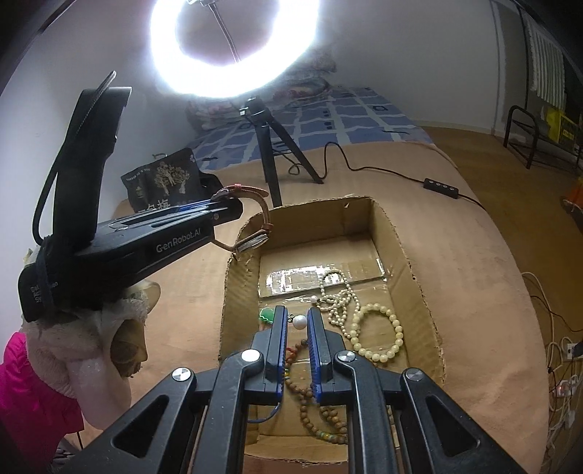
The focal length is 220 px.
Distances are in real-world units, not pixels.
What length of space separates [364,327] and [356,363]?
6.39 inches

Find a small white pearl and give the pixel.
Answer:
[301,322]

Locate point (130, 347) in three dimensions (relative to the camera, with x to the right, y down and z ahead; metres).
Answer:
(-0.101, 0.059, 0.103)

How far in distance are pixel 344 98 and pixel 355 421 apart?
123.0 cm

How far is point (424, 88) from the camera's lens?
41.71 inches

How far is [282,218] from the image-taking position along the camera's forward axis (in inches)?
11.18

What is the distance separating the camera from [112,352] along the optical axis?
9.5cm

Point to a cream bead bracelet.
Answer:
[379, 332]

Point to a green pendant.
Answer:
(268, 315)

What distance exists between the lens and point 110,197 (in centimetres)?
56.2

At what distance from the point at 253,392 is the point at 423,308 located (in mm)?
160

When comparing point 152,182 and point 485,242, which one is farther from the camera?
point 152,182

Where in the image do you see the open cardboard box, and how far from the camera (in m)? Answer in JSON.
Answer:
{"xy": [402, 282], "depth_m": 0.204}

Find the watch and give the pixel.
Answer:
(251, 233)

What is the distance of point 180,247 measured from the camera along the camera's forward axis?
0.329ft

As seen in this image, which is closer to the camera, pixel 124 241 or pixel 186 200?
pixel 124 241

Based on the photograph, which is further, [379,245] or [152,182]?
[152,182]

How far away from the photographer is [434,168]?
0.382m

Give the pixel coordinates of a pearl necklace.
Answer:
(339, 292)

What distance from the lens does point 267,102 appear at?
0.912m

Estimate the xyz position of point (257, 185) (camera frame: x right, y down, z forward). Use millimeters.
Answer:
(-77, -146, 462)

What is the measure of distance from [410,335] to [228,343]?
17.1 cm

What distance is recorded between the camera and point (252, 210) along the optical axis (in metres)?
0.406
